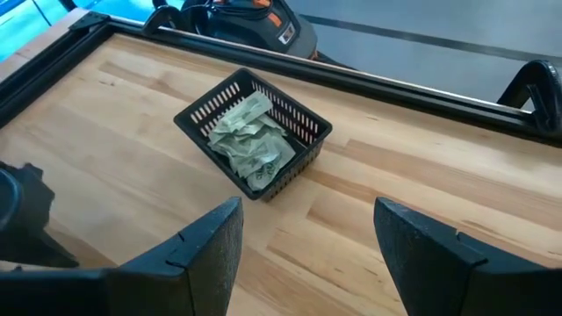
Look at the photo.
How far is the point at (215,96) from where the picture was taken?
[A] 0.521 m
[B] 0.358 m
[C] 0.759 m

[B]

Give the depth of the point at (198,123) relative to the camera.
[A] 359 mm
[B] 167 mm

[A]

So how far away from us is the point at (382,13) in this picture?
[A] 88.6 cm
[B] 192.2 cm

[B]

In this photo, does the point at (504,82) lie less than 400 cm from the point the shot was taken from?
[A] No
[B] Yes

[B]

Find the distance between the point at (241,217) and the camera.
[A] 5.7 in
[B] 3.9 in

[B]

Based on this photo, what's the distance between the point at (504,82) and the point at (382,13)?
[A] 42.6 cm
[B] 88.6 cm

[B]

